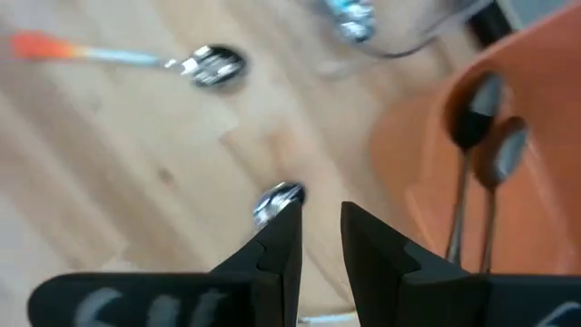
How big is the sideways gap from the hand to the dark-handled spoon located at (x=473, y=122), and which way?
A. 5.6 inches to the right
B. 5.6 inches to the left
A
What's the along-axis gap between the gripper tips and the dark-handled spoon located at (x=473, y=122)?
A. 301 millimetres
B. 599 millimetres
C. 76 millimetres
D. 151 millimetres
D
